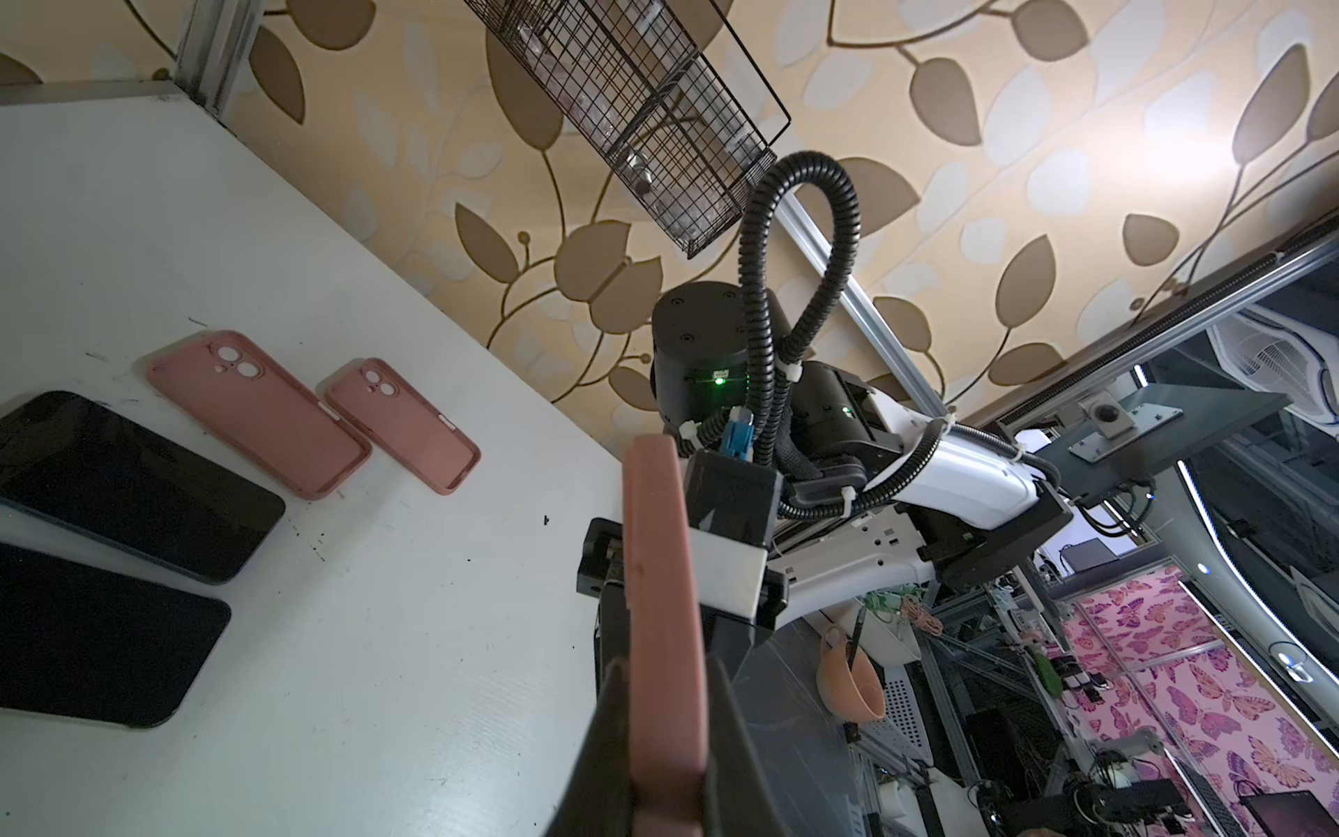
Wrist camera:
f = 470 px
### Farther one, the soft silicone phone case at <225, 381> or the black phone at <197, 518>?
soft silicone phone case

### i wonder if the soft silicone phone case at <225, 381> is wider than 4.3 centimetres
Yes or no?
Yes

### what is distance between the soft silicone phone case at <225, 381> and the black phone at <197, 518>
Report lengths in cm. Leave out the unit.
11.7

